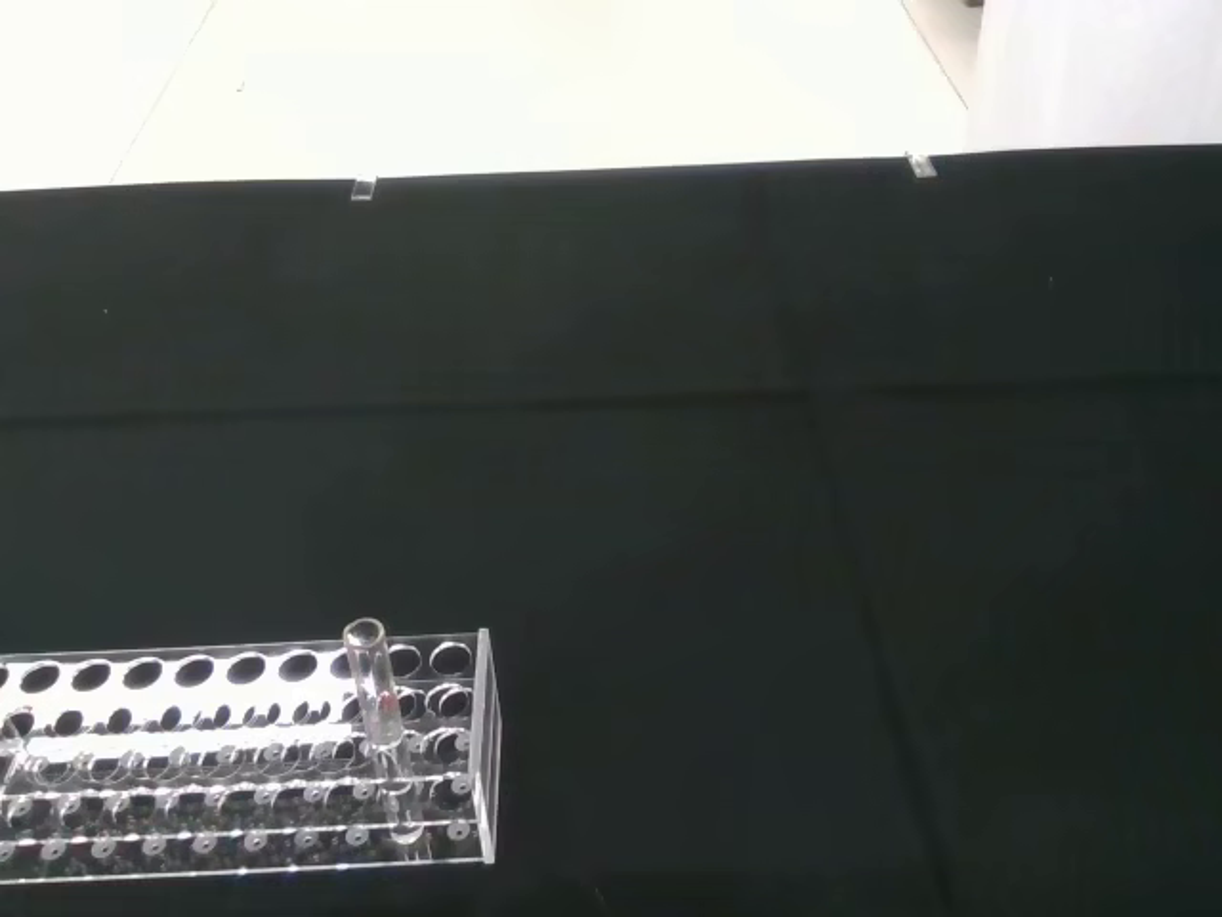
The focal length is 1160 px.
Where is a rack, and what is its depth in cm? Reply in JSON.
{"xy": [172, 767], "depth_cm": 53.5}
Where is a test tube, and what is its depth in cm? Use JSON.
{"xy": [373, 692], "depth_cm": 48.7}
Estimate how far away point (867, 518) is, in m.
0.710
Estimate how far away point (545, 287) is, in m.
0.909
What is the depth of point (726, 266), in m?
0.929
